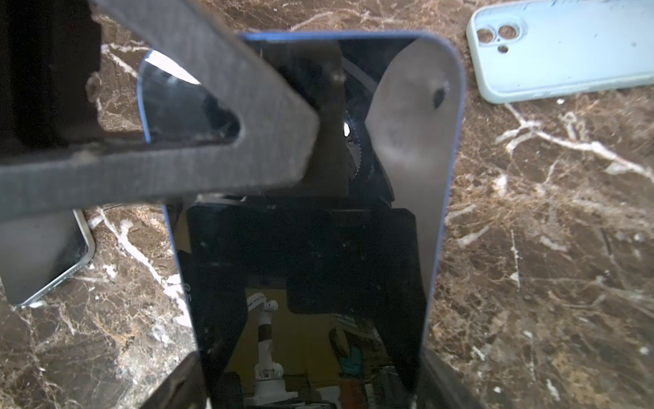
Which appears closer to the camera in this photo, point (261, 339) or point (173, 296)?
point (261, 339)

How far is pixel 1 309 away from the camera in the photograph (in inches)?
7.61

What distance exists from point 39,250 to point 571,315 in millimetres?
375

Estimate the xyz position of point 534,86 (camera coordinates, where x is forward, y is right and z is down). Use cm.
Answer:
(21.2, 15.2, -8.2)

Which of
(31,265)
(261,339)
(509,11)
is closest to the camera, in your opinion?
(261,339)

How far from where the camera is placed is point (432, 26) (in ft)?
0.771

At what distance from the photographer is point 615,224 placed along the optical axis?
0.610ft

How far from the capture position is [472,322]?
175 millimetres

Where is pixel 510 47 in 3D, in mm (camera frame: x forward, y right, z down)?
(222, 142, -114)

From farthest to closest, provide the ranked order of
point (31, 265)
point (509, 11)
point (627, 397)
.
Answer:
point (509, 11) > point (31, 265) > point (627, 397)

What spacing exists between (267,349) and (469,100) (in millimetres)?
216

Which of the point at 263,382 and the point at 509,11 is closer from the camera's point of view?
the point at 263,382

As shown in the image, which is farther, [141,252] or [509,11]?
[509,11]

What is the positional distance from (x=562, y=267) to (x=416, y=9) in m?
0.215

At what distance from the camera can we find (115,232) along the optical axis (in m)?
0.204

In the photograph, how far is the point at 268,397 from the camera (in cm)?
8.9

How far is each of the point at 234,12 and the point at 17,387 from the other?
328mm

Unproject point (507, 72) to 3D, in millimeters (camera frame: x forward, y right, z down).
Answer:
(217, 136, -94)

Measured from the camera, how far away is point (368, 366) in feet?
0.293

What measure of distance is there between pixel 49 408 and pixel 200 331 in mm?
202

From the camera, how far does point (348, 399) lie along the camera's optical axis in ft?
0.300

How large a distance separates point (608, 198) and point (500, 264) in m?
0.083

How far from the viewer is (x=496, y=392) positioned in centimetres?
16.4
